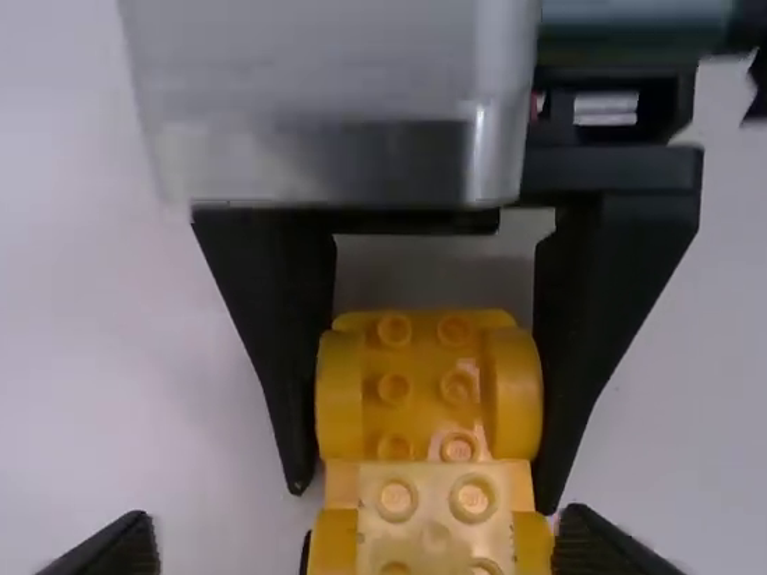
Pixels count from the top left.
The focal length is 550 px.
the pale yellow block near x=434, y=551 from gripper fingertips (cm):
2.3
